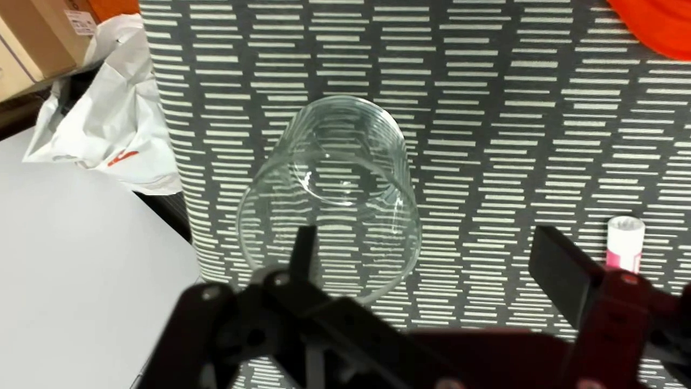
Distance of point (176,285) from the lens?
Roughly 87.1 centimetres from the viewpoint.
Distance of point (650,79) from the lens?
Roughly 21.0 centimetres from the viewpoint.
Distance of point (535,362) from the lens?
Roughly 8.6 centimetres from the viewpoint.
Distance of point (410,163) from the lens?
Roughly 24.7 centimetres from the viewpoint.
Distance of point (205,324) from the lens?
Roughly 9.5 centimetres from the viewpoint.
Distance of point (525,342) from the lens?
Roughly 9.2 centimetres from the viewpoint.
